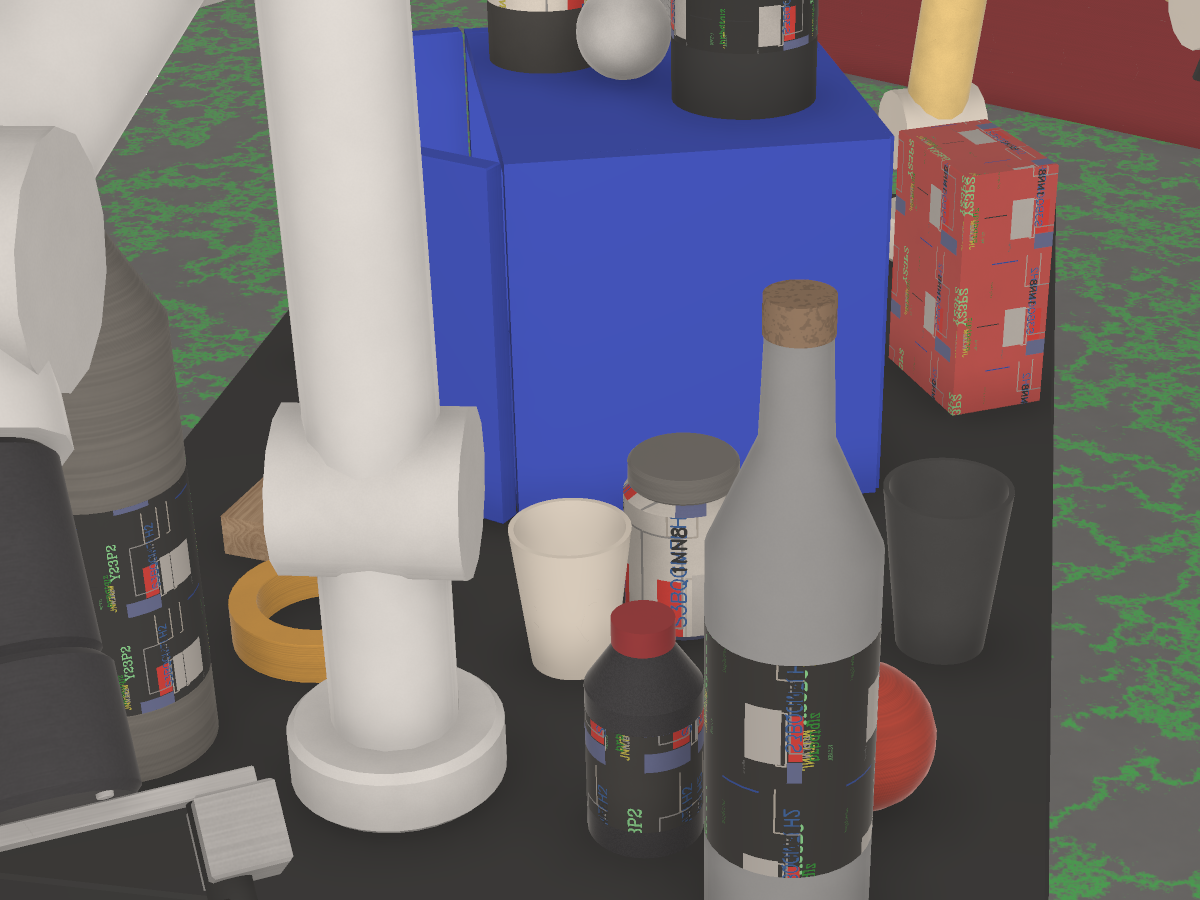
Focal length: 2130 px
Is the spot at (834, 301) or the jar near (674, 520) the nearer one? The spot at (834, 301)
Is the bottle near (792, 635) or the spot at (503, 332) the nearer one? The bottle near (792, 635)
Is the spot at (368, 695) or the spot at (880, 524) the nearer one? The spot at (368, 695)
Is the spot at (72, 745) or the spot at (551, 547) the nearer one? The spot at (72, 745)
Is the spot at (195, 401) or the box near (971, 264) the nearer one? The box near (971, 264)
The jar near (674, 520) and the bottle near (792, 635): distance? 26.9 centimeters
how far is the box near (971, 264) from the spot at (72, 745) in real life 88.9 centimeters
